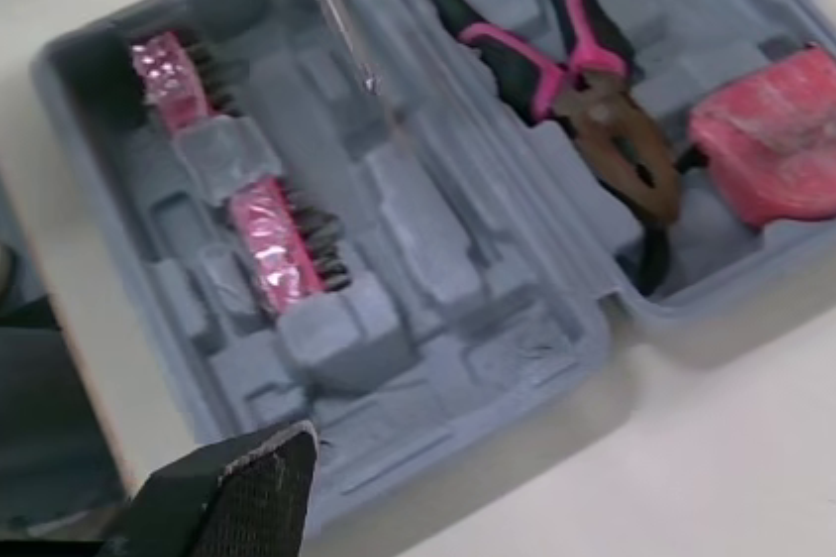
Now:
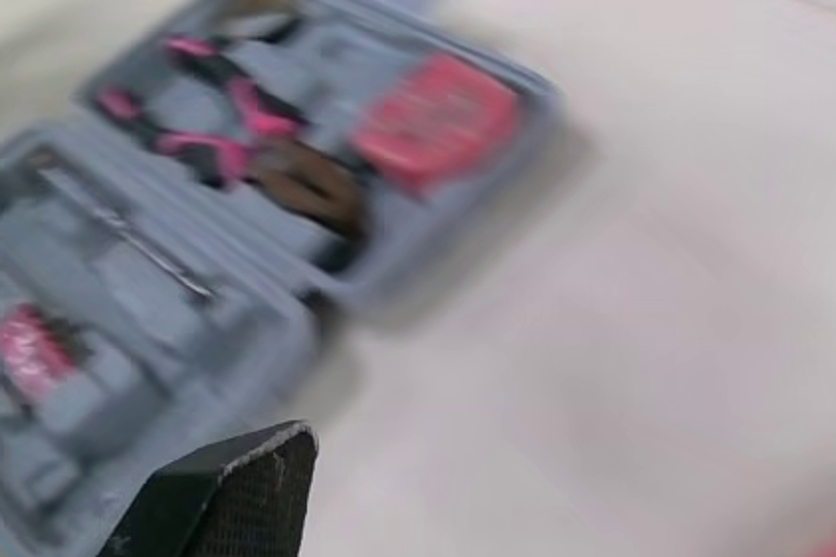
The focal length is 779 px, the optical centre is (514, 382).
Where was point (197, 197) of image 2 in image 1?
[495, 116]
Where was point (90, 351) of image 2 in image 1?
[342, 267]
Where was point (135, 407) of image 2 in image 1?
[383, 354]
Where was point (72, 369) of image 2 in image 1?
[322, 286]
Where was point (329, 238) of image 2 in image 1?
[638, 232]
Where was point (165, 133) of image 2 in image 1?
[474, 18]
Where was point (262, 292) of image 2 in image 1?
[557, 278]
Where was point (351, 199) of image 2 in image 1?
[673, 195]
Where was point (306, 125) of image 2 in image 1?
[636, 73]
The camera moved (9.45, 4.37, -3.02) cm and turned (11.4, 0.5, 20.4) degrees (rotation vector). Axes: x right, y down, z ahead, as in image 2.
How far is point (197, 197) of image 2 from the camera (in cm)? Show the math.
Same point in image 1: (495, 116)
Lens distortion: small
With the camera's turn undone = (495, 116) rotated by (-11.4, -0.5, -20.4) degrees = (428, 300)
Disparity in x = 428 - 197 = 231 px
Pixels from centre = 428 - 514 = -86 px
Depth = (focal length * move right - pixels from centre * move ahead) / disparity = (779 * 9.45 - (-86) * (-3.02)) / 231 = (7361.55 - 259.72) / 231 = 7101.83 / 231 = 30.7 cm
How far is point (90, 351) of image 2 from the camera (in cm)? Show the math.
Same point in image 1: (342, 267)
Lens distortion: small
With the camera's turn undone = (342, 267) rotated by (-11.4, -0.5, -20.4) degrees = (333, 488)
Disparity in x = 333 - 90 = 243 px
Pixels from centre = 333 - 514 = -181 px
Depth = (focal length * move right - pixels from centre * move ahead) / disparity = (779 * 9.45 - (-181) * (-3.02)) / 243 = (7361.55 - 546.62) / 243 = 6814.93 / 243 = 28.0 cm
